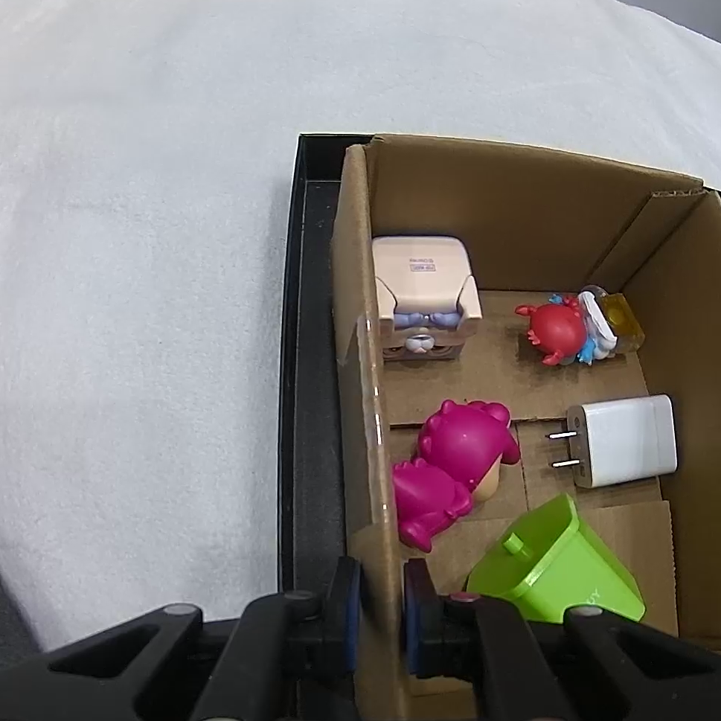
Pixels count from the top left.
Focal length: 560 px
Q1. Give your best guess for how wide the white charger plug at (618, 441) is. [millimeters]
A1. 36mm

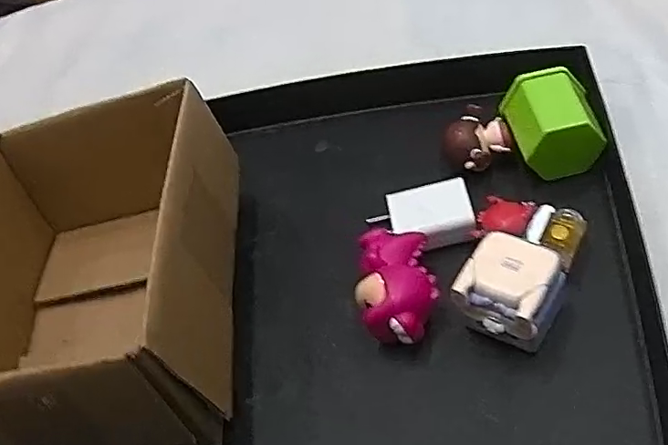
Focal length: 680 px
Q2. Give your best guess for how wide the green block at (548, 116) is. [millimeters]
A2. 49mm

